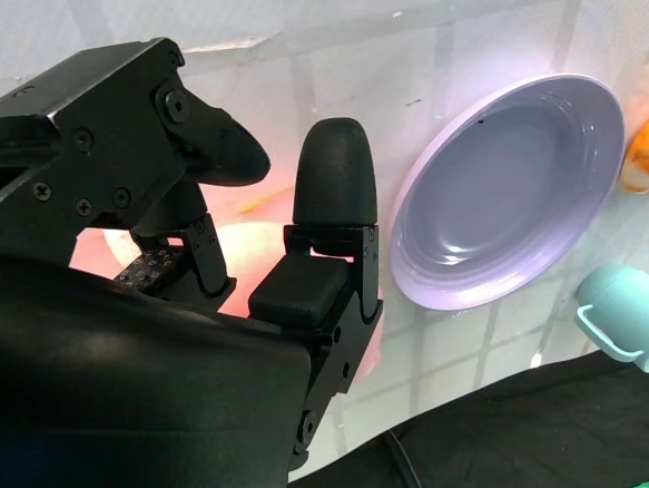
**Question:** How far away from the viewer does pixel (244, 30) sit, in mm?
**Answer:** 215 mm

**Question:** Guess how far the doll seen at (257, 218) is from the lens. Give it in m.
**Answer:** 0.282 m

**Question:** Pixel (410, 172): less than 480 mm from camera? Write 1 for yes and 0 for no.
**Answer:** 1

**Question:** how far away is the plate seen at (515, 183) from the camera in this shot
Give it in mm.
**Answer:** 339 mm

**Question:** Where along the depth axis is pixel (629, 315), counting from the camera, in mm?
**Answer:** 421 mm

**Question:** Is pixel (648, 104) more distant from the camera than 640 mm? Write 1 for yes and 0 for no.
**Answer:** 0

